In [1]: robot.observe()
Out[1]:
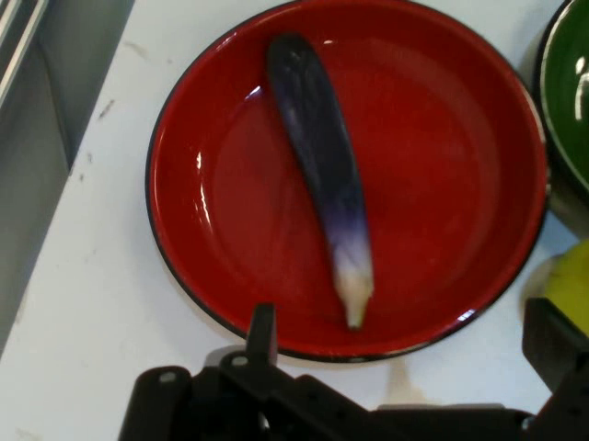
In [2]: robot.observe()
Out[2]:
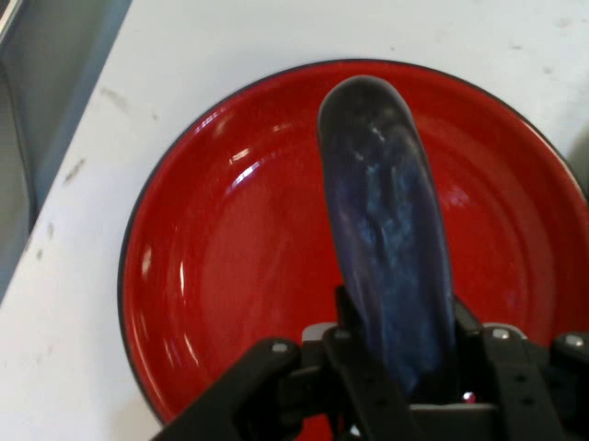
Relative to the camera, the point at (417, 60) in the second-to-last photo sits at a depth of 38.4 cm.
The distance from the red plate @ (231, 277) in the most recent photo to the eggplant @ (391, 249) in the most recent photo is 18.0 cm.
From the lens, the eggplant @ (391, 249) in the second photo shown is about 15.0 cm away.
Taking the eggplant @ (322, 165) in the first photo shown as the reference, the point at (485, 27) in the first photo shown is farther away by 5.7 cm.
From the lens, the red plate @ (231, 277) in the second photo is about 31.7 cm away.
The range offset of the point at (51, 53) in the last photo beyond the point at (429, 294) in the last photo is 45.5 cm.
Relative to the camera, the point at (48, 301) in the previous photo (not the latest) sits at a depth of 37.5 cm.
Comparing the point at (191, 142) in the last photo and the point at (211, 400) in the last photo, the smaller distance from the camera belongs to the point at (211, 400) in the last photo.
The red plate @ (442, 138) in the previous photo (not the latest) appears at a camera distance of 37.2 cm.
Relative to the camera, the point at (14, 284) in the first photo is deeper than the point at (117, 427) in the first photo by 35.8 cm.
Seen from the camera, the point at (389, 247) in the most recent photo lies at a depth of 15.0 cm.
